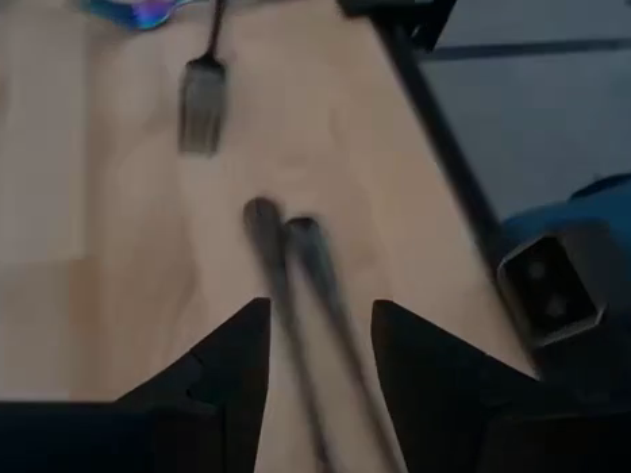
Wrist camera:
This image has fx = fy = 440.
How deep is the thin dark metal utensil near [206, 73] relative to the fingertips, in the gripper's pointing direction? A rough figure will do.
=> The axial distance from the jaws to the thin dark metal utensil near [206, 73] is 19 centimetres.
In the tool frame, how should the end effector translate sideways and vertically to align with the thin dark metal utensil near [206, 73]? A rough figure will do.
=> The in-plane displacement from the gripper axis to the thin dark metal utensil near [206, 73] amounts to 6 centimetres left and 6 centimetres up.
